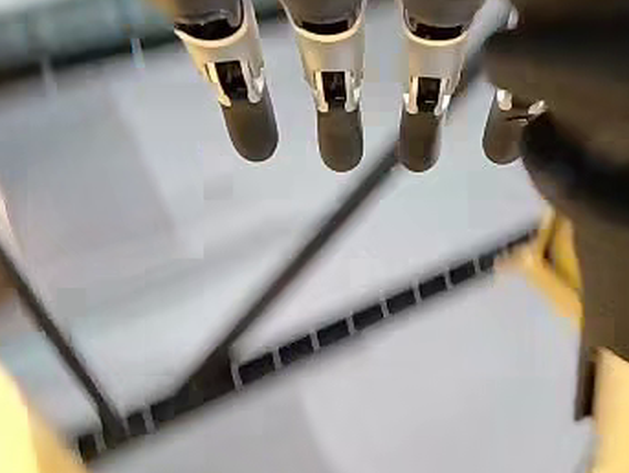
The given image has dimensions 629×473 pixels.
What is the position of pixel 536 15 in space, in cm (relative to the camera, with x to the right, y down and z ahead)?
(2.3, -2.3, 5.6)

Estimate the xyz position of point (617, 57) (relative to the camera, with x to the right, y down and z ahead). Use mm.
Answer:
(29, -17, 51)

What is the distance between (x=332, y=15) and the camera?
116mm

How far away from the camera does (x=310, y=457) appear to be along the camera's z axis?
2.905 ft

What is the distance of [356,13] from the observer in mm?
131

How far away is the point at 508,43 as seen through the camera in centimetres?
6.3

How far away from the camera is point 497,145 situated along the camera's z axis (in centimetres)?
17.3

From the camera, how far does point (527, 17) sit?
0.058 m

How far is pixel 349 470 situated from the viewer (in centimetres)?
87.1

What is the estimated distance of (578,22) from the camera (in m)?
0.053

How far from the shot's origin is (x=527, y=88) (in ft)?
0.211
